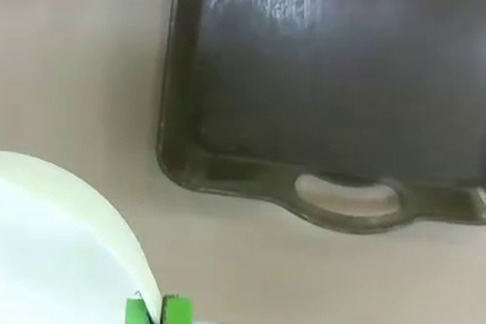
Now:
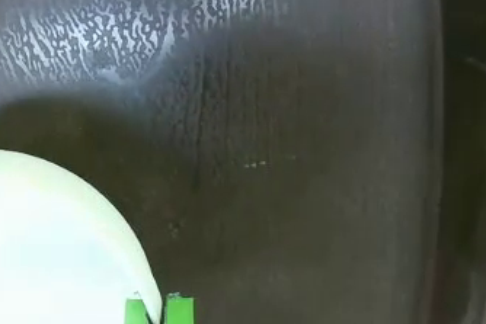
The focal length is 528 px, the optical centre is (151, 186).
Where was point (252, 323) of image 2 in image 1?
[419, 110]
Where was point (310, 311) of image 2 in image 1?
[449, 111]
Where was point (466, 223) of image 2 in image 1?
out of view
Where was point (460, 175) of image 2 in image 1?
out of view
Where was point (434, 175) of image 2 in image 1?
out of view
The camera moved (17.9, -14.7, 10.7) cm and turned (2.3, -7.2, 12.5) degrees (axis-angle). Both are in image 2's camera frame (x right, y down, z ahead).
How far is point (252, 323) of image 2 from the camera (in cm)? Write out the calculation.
Same point in image 1: (419, 110)
Lens distortion: too large to triangulate
Depth by eye: about 22.0 cm
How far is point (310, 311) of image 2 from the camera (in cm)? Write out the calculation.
Same point in image 1: (449, 111)
Lens distortion: too large to triangulate
Depth by eye: about 21.5 cm
